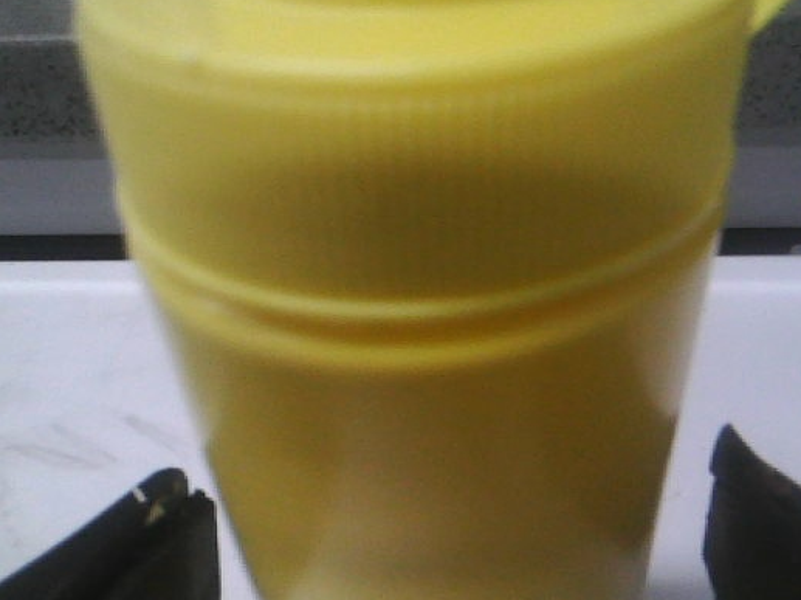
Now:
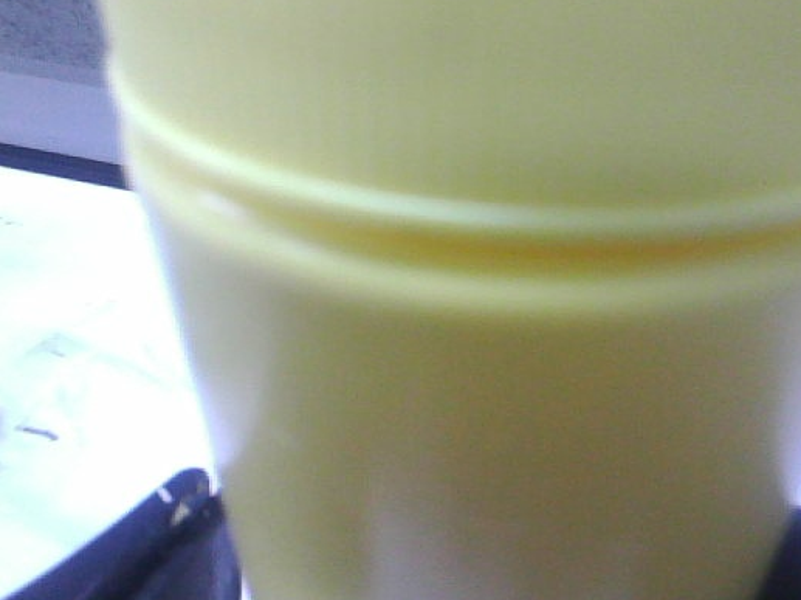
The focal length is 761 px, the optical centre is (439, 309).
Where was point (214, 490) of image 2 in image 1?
on the gripper
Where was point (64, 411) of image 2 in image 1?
out of view
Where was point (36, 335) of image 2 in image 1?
out of view
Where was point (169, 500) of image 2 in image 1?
on the gripper
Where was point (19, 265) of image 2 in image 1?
out of view
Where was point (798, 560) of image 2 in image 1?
on the gripper
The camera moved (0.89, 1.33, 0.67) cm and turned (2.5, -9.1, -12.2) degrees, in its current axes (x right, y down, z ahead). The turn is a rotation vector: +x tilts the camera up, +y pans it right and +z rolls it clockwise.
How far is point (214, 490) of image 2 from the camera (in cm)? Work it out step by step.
Same point in image 1: it moves with the camera, so can't triangulate
Depth by eye: about 11.0 cm
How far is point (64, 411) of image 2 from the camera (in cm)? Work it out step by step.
Same point in image 1: out of view, so can't triangulate
Depth by eye: about 23.2 cm
